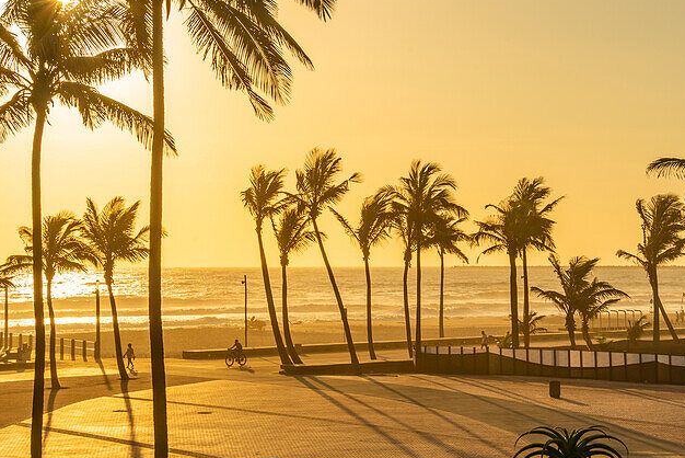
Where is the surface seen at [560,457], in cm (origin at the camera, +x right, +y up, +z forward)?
(285, -299, 1170)

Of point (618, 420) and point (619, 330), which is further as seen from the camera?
point (619, 330)

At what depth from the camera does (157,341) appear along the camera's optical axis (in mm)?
16619

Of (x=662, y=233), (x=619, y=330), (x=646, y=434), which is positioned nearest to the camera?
(x=646, y=434)

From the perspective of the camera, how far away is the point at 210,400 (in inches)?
1313

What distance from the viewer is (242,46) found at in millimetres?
16958

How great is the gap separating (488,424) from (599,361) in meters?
15.1

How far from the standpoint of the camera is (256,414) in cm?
2972

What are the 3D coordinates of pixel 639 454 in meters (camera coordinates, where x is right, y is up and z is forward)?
(7.67, -5.82, 23.21)

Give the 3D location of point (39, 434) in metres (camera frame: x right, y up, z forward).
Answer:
(-6.18, -4.19, 17.41)

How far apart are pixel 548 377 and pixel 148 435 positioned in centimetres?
2265

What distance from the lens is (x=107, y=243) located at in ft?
142

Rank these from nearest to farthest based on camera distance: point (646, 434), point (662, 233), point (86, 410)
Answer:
1. point (646, 434)
2. point (86, 410)
3. point (662, 233)

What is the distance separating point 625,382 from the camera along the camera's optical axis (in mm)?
39762

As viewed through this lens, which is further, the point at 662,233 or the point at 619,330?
the point at 619,330

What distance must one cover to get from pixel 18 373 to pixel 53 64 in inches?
1277

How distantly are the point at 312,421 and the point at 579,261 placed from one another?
34.0m

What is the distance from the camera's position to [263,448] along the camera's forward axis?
2335 centimetres

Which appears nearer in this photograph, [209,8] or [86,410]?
[209,8]

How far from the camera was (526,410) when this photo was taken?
30978mm

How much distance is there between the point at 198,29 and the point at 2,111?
5678 millimetres

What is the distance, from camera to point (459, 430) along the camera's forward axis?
2681cm

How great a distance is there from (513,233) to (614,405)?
68.8 ft
